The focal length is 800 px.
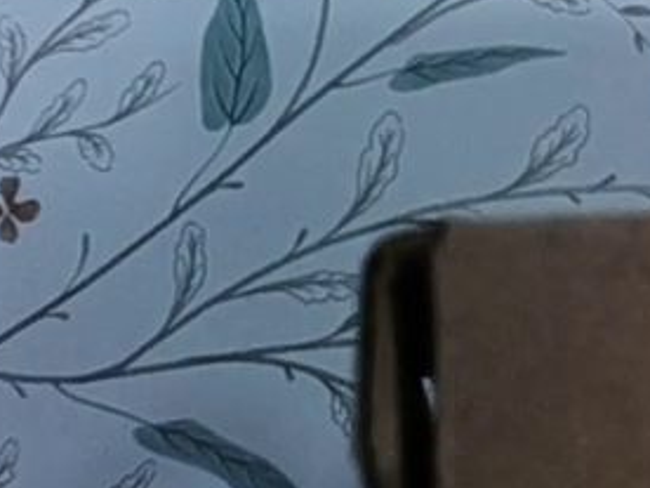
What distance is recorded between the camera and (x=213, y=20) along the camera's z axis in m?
0.143

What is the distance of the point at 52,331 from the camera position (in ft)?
0.450

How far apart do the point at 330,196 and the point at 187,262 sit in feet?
0.088

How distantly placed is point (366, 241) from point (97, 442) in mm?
58

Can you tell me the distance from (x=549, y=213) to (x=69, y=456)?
0.092 m

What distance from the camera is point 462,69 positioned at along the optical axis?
0.134 metres

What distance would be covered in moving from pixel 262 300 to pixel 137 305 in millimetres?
22

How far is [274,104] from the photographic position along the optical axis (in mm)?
138

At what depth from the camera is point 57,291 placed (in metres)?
0.139

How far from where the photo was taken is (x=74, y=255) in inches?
5.48

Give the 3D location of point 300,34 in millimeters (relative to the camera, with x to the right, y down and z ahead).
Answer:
(-5, -37, 140)

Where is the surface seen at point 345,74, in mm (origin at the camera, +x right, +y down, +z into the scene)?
(3, -29, 137)

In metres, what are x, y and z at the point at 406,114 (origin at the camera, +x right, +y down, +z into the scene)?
(0.014, -0.022, 0.134)

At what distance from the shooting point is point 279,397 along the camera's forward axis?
0.423 feet

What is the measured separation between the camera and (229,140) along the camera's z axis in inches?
5.44

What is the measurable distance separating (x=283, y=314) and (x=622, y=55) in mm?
73

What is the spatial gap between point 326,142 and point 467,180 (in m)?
0.025

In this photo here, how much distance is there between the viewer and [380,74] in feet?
0.446
